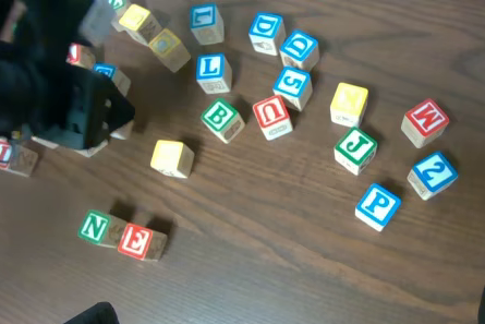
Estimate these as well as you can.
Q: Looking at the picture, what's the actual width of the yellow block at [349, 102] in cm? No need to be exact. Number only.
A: 3
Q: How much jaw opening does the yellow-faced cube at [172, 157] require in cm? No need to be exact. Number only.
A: 4
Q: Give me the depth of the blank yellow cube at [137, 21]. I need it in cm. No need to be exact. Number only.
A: 41
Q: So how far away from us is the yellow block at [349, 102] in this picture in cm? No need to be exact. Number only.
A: 35
